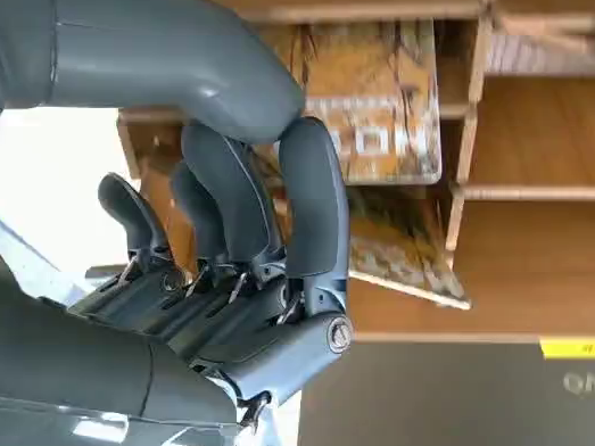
Please tell me the depth of the spot at pixel x=319, y=43 as seen from the camera. [centimetres] Answer in a sentence.
Answer:
The range from the camera to the spot at pixel x=319, y=43 is 15.2 cm.
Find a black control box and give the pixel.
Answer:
I can't see the black control box here.
Distance of the card seen at x=374, y=99 from the lens in centimetres? Answer in a sentence.
Answer:
Seen from the camera, the card seen at x=374, y=99 lies at a depth of 14.5 cm.
